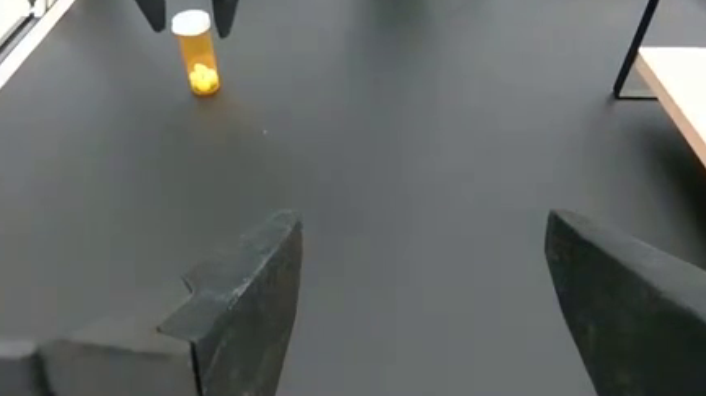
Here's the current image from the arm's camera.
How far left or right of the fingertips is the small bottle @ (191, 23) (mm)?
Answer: Left: 144 mm
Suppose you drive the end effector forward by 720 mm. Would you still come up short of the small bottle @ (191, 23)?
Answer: No
